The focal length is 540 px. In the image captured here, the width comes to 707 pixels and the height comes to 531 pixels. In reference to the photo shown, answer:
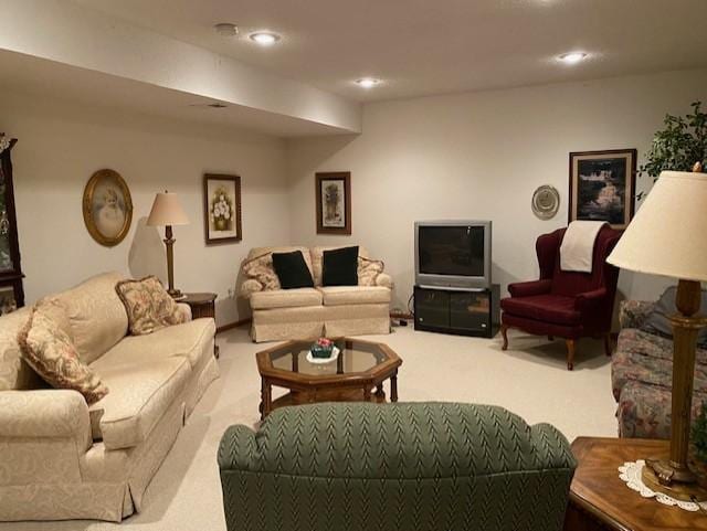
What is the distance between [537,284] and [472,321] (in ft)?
2.46

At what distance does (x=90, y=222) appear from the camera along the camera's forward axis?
4246mm

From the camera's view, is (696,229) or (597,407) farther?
(597,407)

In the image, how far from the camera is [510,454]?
1.07 m

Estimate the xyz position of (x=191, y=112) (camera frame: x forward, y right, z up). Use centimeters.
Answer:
(465, -138, 131)

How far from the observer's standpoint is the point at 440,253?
5.53 meters

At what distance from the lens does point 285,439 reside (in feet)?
3.55

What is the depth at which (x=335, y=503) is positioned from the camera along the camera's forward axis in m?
1.08

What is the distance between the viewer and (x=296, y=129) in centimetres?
591

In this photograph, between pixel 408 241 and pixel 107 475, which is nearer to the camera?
pixel 107 475

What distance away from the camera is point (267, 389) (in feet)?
10.4

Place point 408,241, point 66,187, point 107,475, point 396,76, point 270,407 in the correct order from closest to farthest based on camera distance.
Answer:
point 107,475 < point 270,407 < point 66,187 < point 396,76 < point 408,241

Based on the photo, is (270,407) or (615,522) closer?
(615,522)

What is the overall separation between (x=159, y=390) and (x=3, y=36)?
1876 millimetres

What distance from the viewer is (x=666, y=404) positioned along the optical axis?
7.83 feet

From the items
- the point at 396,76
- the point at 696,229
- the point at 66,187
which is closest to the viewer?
the point at 696,229

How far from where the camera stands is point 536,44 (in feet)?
12.9

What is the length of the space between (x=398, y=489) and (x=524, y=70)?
4.45m

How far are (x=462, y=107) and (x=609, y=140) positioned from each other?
1493mm

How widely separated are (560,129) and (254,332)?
3605 millimetres

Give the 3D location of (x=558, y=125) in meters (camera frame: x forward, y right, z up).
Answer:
(5.33, 2.01, 1.38)

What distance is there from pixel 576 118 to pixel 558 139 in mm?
245

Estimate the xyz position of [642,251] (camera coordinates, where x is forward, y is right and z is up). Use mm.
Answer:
(1390, 738, 37)
